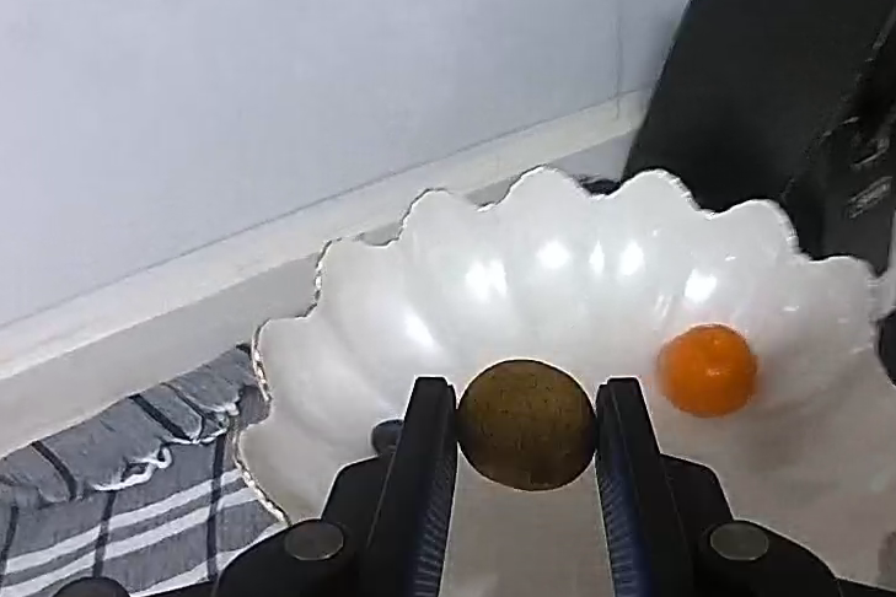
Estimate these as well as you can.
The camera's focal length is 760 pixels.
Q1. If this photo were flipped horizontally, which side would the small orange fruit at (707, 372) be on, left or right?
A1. left

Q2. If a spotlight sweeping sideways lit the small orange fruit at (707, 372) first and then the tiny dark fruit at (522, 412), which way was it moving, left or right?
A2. left

